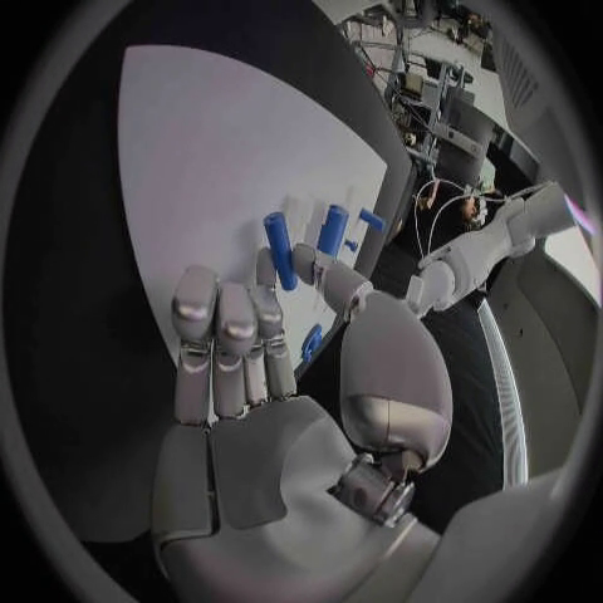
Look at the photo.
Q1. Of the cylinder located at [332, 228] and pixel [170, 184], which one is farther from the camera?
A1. the cylinder located at [332, 228]

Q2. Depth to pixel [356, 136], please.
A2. About 155mm.

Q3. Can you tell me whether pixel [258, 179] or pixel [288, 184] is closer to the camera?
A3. Pixel [258, 179] is closer to the camera.

